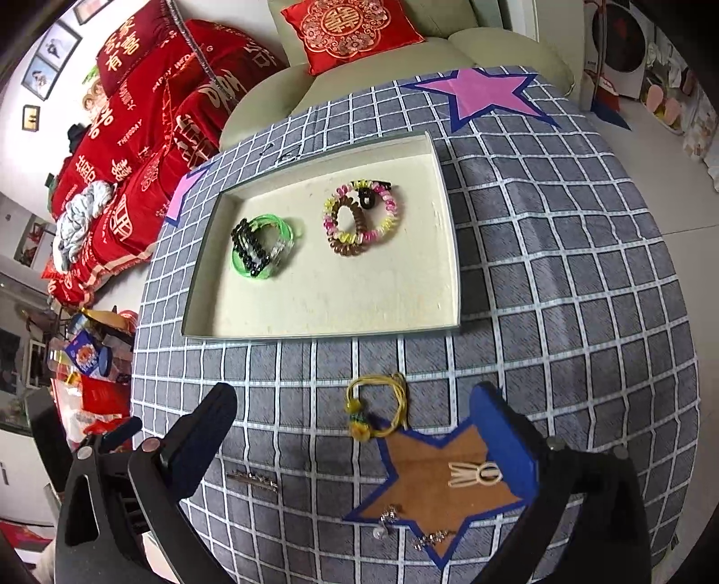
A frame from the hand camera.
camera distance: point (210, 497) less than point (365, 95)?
Yes.
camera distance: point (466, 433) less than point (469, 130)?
Yes.
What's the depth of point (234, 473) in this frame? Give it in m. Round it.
0.24
